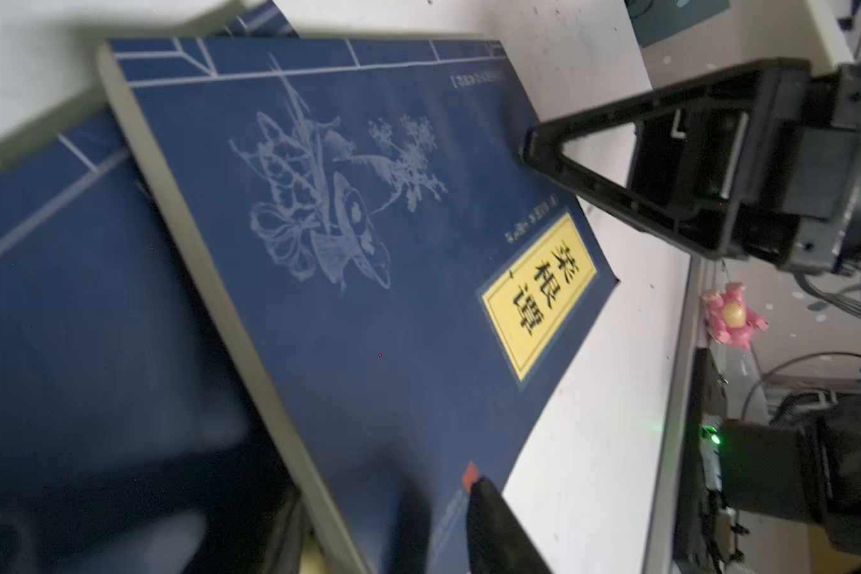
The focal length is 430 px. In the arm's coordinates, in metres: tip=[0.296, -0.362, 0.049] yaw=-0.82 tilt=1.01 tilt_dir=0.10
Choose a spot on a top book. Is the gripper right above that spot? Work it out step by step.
Top book: pixel (372, 253)
Where the gripper would land: (385, 496)
Gap right in the picture ~ 0.000 m
Gap up in the picture ~ 0.054 m
Picture right, in the arm's axes = (cos(yaw), sin(yaw)) = (cos(-0.82), sin(-0.82)) = (0.682, -0.731)
Picture up, in the arm's axes = (-sin(yaw), cos(yaw)) = (0.731, 0.682)
Move = gap right * picture right + gap up * picture up = 0.000 * (0.682, -0.731) + 0.054 * (0.731, 0.682) = (0.039, 0.037) m
Target = tip + move = (0.296, -0.362) + (0.039, 0.037) = (0.335, -0.325) m
Length of the move = sqrt(0.039**2 + 0.037**2) = 0.054 m
Lined up (within 0.02 m)? 0.054 >= 0.02, so no
